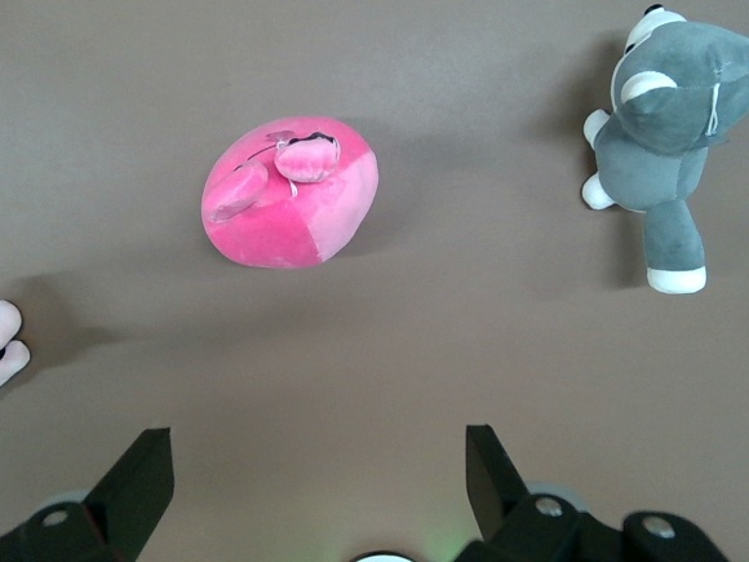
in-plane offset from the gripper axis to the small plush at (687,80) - 288 millimeters right and 173 millimeters up.
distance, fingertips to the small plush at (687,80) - 426 millimeters.
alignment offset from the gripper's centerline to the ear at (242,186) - 74 millimeters left and 85 millimeters up.
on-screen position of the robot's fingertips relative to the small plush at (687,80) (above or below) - Below.
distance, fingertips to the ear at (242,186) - 266 millimeters.
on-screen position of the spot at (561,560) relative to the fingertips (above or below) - Below.
